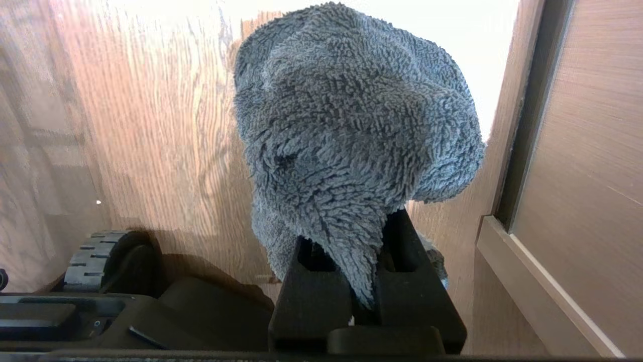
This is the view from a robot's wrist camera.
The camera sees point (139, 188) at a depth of four hundred ninety-five millimetres.
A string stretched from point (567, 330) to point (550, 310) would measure twenty-five millimetres.
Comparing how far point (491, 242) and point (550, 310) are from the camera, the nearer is point (550, 310).
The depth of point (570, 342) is three hundred twenty-nine millimetres.
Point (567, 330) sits three hundred thirty-three millimetres from the camera.
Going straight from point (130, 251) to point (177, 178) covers one hundred twenty-six millimetres.
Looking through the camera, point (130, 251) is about four hundred seventy-three millimetres away.
